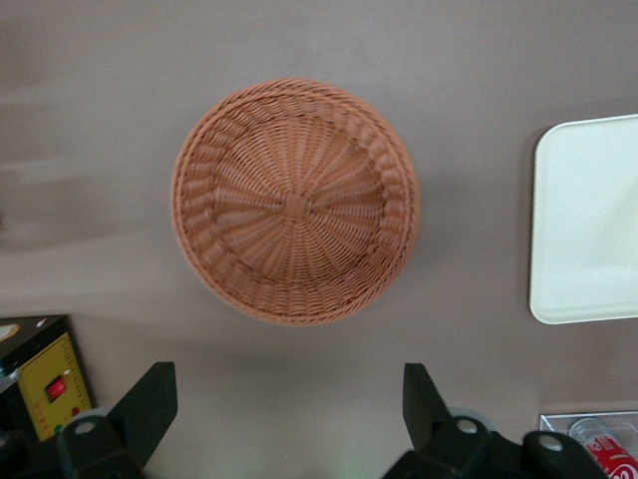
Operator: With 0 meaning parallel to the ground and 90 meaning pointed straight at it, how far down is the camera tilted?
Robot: 73°
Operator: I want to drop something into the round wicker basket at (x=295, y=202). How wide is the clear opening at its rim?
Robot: 27.3 cm
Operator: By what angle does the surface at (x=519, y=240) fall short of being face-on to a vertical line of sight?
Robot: 0°
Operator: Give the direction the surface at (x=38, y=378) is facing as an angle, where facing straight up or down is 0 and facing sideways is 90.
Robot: 88°
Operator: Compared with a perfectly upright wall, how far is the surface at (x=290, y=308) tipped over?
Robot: 32°
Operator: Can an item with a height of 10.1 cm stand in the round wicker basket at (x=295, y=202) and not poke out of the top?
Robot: no
